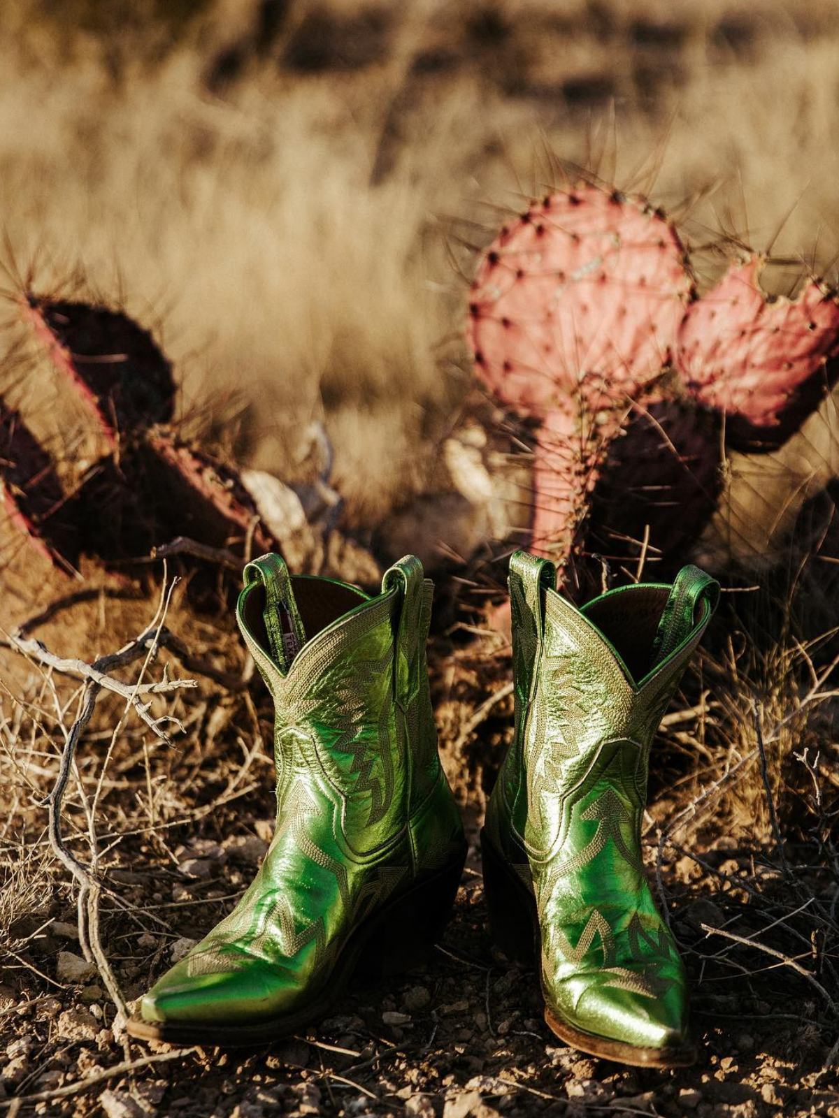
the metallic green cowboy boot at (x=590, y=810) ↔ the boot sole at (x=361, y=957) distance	15.9 centimeters
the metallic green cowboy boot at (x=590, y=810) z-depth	91.1 centimeters
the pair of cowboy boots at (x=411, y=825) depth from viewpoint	95.3 centimeters
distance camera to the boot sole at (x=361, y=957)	94.4 centimeters
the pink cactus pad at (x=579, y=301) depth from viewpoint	120.3 centimeters
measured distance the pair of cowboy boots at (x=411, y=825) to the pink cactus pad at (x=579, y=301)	44.1 centimeters
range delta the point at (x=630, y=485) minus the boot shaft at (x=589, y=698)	20.5 centimeters
